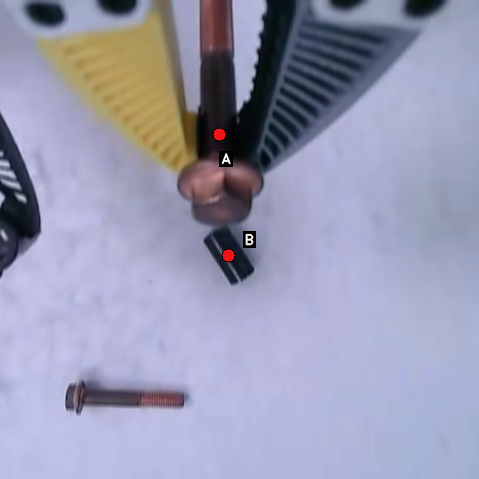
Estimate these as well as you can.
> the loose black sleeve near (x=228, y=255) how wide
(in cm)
1.7 centimeters.
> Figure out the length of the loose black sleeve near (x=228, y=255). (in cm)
3.5 centimeters.
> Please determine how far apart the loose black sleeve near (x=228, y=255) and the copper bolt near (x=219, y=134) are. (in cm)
16.6 centimeters.
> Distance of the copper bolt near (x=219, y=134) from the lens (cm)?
11.3 centimeters.
